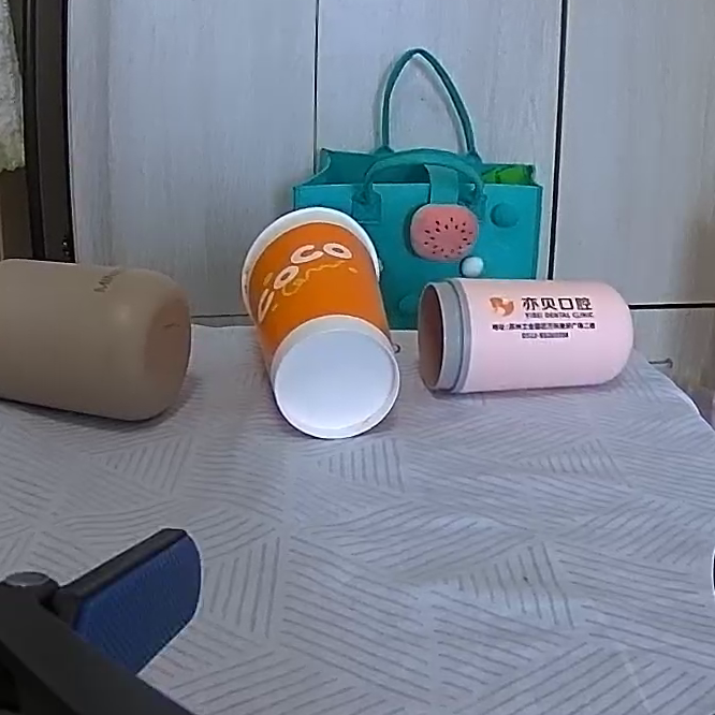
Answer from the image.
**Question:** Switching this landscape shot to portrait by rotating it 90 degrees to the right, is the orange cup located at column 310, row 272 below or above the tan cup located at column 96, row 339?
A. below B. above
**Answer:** A

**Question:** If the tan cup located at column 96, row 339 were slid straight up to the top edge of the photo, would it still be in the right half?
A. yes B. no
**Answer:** B

